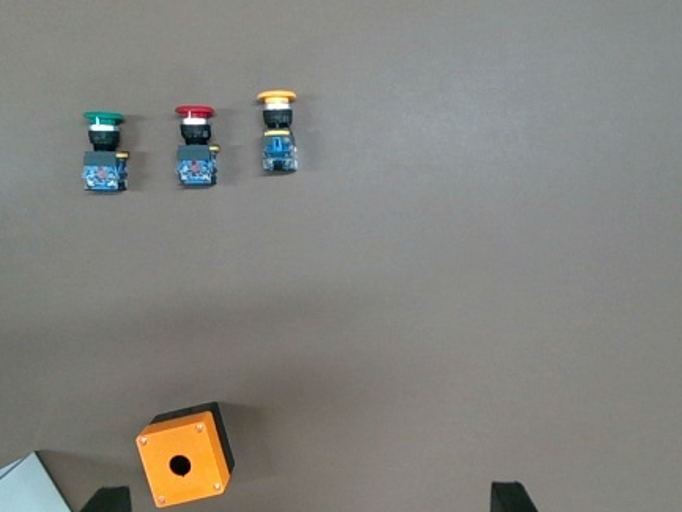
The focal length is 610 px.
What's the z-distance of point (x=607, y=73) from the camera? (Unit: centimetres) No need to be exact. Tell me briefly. Maybe 62 cm.
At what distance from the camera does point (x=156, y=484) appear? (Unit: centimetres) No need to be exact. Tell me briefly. About 61 cm from the camera.
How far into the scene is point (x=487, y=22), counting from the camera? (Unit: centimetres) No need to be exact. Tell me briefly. 62 cm from the camera.
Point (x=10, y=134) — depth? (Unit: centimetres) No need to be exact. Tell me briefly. Point (x=10, y=134) sits about 64 cm away.
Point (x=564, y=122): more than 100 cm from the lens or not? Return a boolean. false
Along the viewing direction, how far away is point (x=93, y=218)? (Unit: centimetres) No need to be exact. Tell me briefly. 65 cm from the camera.
